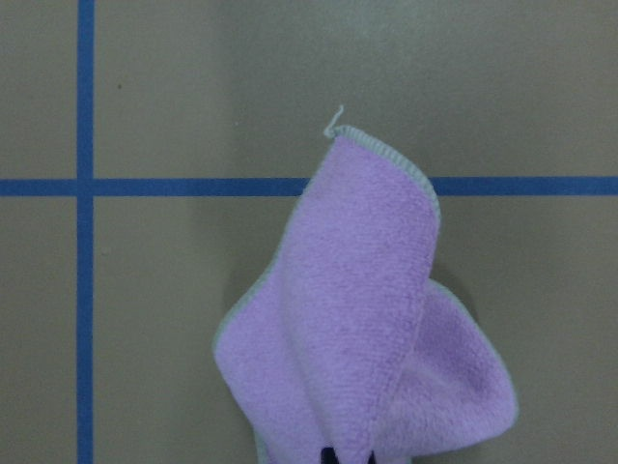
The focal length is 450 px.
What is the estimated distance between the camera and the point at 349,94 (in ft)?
0.804

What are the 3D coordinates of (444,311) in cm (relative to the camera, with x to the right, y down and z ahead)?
(6.5, 4.0, 21.8)

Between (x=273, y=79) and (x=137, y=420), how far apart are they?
0.210 m

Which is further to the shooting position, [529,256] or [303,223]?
[529,256]

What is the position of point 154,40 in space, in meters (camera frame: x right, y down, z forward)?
(-0.089, -0.108, 0.253)

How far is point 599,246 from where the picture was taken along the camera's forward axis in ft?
0.773

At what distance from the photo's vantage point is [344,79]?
0.245 meters

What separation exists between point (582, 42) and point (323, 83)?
0.138 metres

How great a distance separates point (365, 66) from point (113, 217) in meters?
0.166

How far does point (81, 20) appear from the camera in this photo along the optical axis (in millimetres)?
256

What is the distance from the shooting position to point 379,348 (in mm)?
163

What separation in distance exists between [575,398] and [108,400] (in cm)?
26.1

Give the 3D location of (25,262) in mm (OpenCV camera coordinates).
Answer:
(-168, 19, 263)

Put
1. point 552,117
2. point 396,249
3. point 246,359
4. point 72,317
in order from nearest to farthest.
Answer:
point 396,249
point 246,359
point 552,117
point 72,317

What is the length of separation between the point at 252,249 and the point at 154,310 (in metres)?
0.067

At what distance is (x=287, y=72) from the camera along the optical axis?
0.248 meters

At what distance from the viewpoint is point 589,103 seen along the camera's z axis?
235mm

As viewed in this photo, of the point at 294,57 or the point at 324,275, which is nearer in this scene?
the point at 324,275

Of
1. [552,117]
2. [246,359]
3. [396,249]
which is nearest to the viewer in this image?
[396,249]

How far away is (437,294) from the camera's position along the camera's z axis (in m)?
0.223

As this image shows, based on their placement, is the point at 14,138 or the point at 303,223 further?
the point at 14,138

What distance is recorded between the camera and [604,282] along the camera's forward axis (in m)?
0.236

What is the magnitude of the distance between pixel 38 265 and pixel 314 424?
189mm
